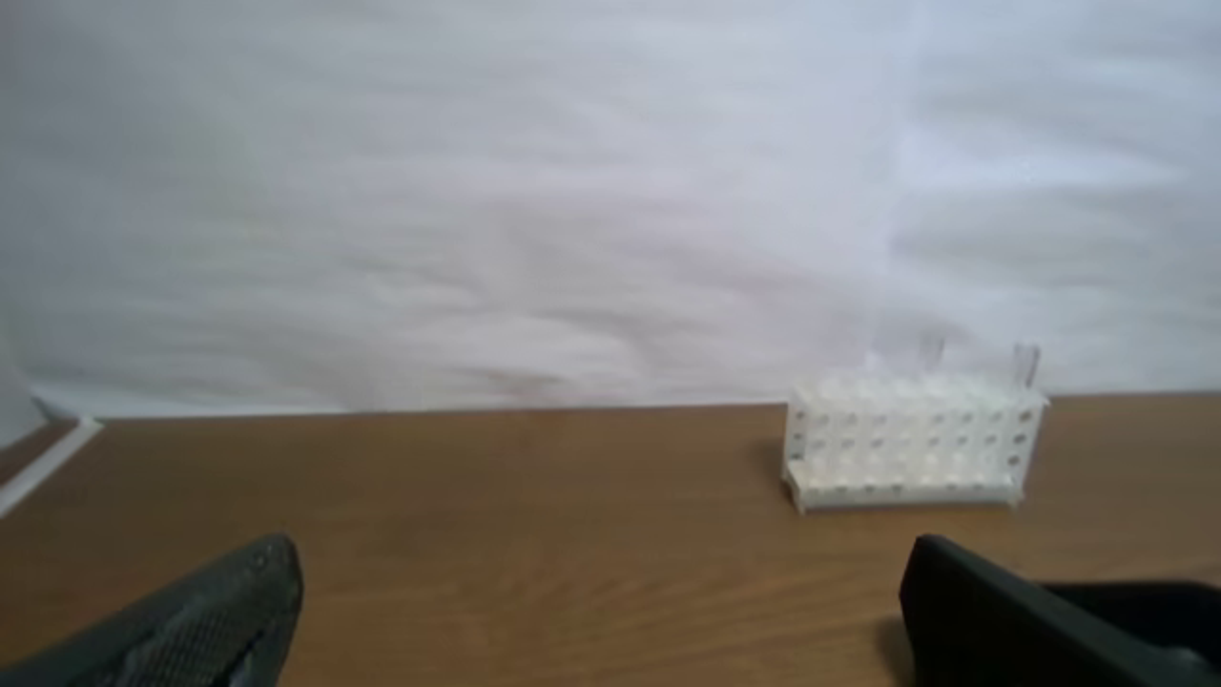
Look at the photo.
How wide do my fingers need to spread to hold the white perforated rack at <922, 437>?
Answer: 9.9cm.
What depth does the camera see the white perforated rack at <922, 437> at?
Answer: 47.1cm.
